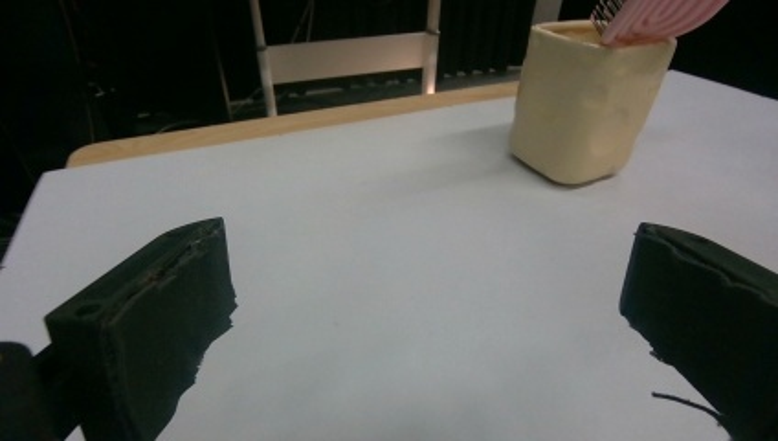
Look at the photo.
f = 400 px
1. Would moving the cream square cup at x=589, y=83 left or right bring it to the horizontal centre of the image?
left
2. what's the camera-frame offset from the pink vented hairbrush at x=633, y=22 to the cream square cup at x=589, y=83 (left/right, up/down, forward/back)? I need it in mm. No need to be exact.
19 to the left, 33 down and 19 forward
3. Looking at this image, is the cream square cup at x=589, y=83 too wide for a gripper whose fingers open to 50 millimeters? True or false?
True
